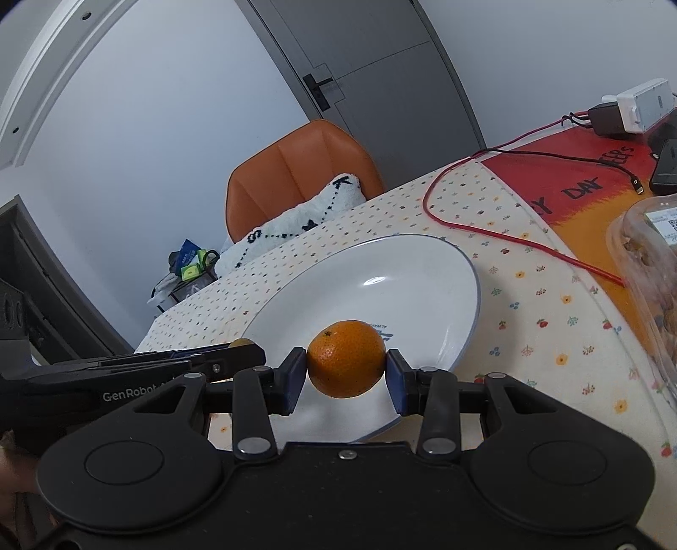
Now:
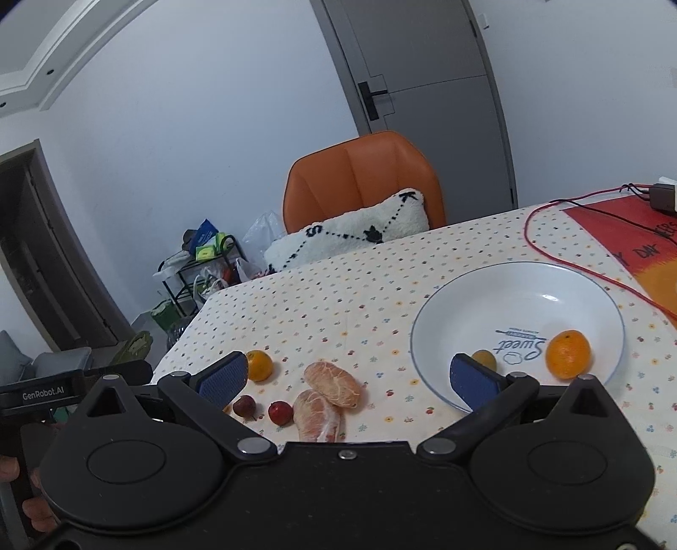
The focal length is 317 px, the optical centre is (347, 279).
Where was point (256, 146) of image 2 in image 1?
[218, 160]
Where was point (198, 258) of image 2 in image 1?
[184, 278]
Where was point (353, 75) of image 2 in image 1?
[296, 71]
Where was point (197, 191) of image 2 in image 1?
[172, 214]
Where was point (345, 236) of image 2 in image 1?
[284, 235]
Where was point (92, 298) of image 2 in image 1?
[98, 334]
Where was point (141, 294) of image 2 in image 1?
[143, 321]
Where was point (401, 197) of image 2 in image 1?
[334, 185]
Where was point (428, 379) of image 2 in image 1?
hidden
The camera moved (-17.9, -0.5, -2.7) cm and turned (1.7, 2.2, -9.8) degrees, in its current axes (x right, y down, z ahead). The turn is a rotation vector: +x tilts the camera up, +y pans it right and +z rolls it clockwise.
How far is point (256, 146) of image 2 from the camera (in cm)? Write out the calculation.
Same point in image 1: (218, 160)
Lens distortion: too large to triangulate
Depth by eye ≈ 177.5 cm
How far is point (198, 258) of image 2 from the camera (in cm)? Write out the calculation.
Same point in image 1: (184, 278)
Lens distortion: too large to triangulate
Depth by eye ≈ 191.0 cm
